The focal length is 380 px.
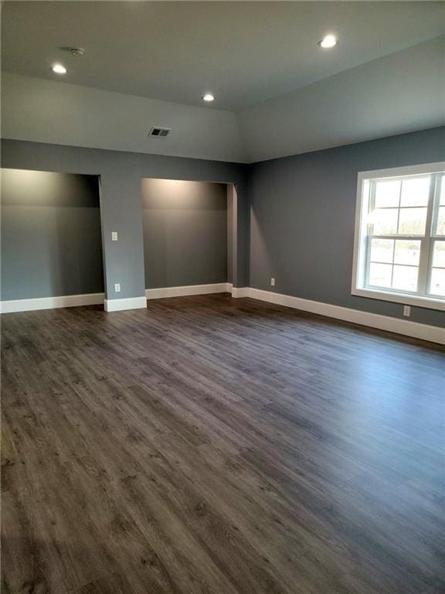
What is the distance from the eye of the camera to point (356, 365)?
12.6ft

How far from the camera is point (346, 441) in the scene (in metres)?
2.49

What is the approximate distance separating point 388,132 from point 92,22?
11.5 ft

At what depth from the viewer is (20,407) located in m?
2.98

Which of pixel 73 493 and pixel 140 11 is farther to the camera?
pixel 140 11

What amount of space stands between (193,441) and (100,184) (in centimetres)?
468

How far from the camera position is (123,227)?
6129 mm

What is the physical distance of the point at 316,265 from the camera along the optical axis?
19.6 feet

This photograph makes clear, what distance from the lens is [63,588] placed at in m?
1.48

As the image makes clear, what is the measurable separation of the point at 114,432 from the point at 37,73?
388cm

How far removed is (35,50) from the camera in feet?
11.5

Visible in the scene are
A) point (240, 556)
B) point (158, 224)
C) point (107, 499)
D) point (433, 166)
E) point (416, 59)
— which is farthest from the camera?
point (158, 224)

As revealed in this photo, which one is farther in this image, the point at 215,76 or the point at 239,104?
the point at 239,104

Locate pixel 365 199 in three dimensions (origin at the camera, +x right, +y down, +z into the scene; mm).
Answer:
(1961, -1327, 5188)

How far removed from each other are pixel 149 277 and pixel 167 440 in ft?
16.5

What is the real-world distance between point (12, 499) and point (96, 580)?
75 cm

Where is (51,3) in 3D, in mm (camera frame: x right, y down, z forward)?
(-1213, -2078, 2688)

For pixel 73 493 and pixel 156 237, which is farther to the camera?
pixel 156 237

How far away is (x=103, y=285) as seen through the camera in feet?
22.5

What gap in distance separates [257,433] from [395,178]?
3.83 meters

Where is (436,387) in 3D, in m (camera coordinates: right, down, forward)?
(1.86, 0.79, 3.30)

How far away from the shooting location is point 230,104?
5.17 metres

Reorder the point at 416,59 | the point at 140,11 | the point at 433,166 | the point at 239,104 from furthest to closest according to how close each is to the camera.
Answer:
the point at 239,104 > the point at 433,166 > the point at 416,59 > the point at 140,11
